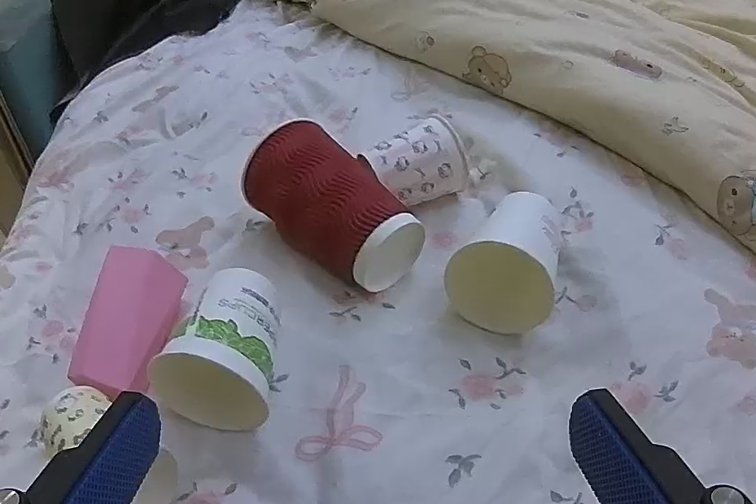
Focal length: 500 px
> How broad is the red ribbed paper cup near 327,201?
about 8.0cm
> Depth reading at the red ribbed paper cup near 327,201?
about 34.1cm
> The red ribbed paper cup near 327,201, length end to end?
about 14.4cm
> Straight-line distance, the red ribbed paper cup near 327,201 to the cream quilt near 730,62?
about 47.0cm
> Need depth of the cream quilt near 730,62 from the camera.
about 41.5cm
